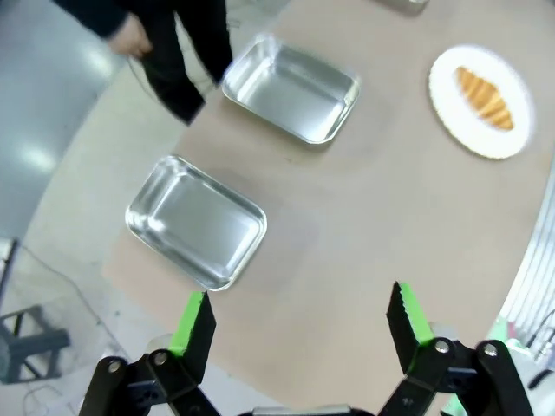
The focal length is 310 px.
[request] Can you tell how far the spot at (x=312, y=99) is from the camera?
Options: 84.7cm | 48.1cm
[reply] 48.1cm
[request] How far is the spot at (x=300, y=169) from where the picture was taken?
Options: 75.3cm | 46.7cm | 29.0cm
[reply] 46.7cm
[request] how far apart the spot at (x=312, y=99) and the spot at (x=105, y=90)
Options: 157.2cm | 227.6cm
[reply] 157.2cm
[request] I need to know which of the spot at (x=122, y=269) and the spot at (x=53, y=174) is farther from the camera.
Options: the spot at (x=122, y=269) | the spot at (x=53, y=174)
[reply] the spot at (x=53, y=174)
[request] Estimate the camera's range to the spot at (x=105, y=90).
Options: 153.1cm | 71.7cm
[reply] 153.1cm
